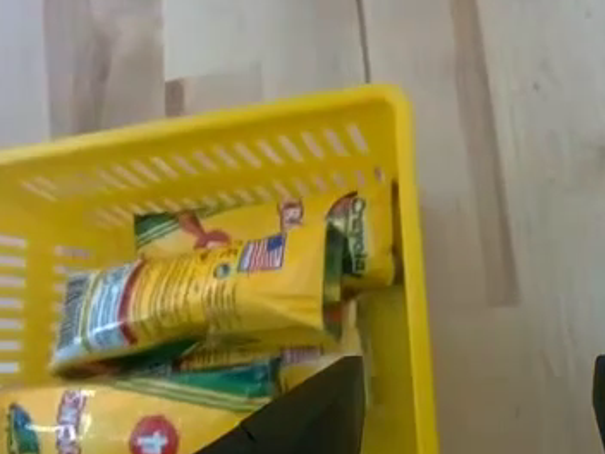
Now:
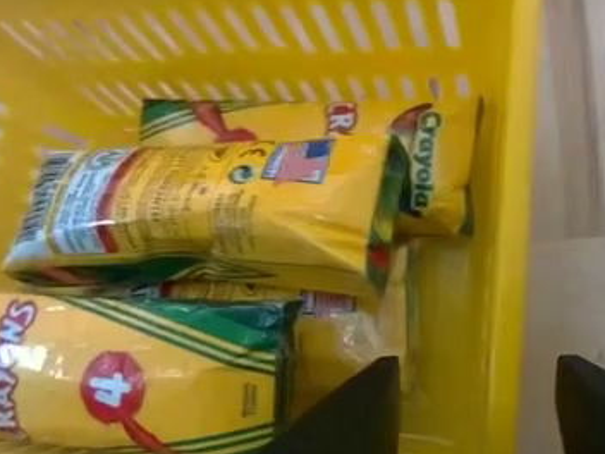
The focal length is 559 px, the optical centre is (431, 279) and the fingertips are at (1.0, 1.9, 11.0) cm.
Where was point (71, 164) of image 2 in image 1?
[90, 282]
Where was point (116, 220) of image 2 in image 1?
[133, 320]
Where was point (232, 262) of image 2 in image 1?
[225, 335]
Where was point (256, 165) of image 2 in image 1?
[232, 262]
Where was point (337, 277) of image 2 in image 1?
[304, 333]
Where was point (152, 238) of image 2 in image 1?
[162, 328]
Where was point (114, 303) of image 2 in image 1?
[144, 381]
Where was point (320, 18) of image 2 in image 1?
[264, 146]
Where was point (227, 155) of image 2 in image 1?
[209, 258]
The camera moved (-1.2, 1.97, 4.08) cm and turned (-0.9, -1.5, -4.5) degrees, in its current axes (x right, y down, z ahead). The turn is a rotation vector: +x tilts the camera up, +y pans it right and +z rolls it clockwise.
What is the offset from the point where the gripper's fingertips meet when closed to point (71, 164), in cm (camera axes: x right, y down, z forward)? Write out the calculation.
In image 1: (90, 282)
Lens distortion: small
Corrected for the turn = (90, 282) rotated by (0.9, 1.5, 4.5) degrees = (111, 247)
Shift in y = 247 - 164 = 83 px
Pixels from centre = 247 - 279 = -32 px
Depth = (focal length × move down - pixels from centre × move ahead) / shift = (559 × 1.97 - (-32) × 4.08) / 83 = (1101.23 - (-130.56)) / 83 = 1231.79 / 83 = 14.8 cm
Right of the camera ≈ -9.7 cm
Down from the camera ≈ -3.1 cm
Offset = (right, down, depth) - fingertips = (-9.7, -3.1, 14.8) - (1.0, 1.9, 11.0) = (-10.7, -5.0, 3.8) cm
Would closing now pinch that exact spot? no
